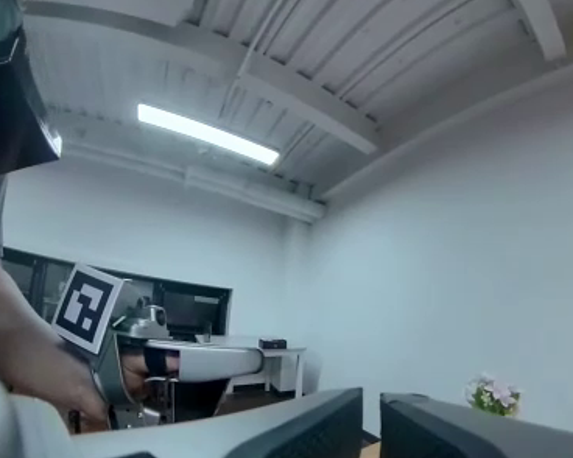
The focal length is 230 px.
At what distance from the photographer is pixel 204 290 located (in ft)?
9.735

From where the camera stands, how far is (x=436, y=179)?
136.4 centimetres

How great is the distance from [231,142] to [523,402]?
239.0cm

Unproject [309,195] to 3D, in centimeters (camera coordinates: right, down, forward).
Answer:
(27.6, -43.0, 309.3)

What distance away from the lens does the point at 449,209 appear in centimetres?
122.4

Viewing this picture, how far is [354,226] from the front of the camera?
2.116m

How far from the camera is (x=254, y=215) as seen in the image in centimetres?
317.6

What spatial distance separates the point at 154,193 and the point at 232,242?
107.1 centimetres

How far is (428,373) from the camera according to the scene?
1070 millimetres

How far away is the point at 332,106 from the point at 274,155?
568 mm

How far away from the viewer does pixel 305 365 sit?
2.410m

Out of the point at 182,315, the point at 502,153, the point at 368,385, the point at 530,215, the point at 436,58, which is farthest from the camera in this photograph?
the point at 182,315

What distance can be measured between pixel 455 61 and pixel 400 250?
1.394 meters

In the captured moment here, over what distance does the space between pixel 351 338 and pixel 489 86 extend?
2.127 m

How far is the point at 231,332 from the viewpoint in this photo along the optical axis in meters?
2.716

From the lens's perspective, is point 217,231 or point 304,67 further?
point 217,231

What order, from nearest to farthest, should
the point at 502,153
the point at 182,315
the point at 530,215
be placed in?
1. the point at 530,215
2. the point at 502,153
3. the point at 182,315

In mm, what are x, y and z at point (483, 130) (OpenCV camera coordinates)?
(1113, -664, 1082)

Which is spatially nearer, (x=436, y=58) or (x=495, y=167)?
(x=495, y=167)

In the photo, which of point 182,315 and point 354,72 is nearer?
point 354,72

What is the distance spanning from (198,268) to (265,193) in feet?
3.797

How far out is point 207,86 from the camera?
1.982 meters

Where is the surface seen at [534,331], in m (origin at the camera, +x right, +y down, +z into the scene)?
(1.071, 0.427, 0.602)
